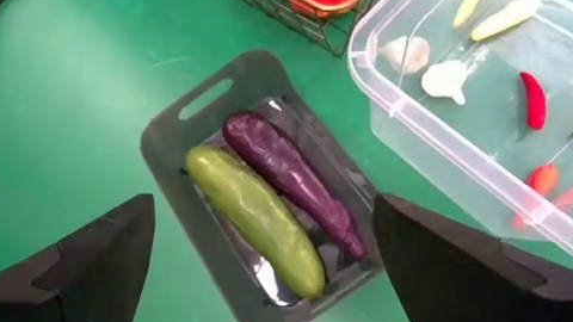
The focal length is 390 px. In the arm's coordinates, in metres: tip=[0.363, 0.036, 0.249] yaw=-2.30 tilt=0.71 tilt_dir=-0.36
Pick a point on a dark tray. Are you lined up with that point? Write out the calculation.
Dark tray: at (185, 132)
Going straight down, the gripper lands at: (335, 251)
Gap right in the image ≈ -0.124 m
Gap up in the image ≈ 0.106 m
Image right, in the arm's axes = (cos(yaw), sin(yaw)) = (cos(-2.30), sin(-2.30)) = (-0.666, -0.746)
Image up, in the arm's axes = (-sin(yaw), cos(yaw)) = (0.746, -0.666)
Move = gap right × image right + gap up × image up = -0.124 × (-0.666, -0.746) + 0.106 × (0.746, -0.666) = (0.162, 0.022) m
Target = tip + move = (0.363, 0.036) + (0.162, 0.022) = (0.525, 0.058) m
Length of the move = √(0.162² + 0.022²) = 0.163 m
Lined up (within 0.02 m)? 0.163 ≥ 0.02, so no
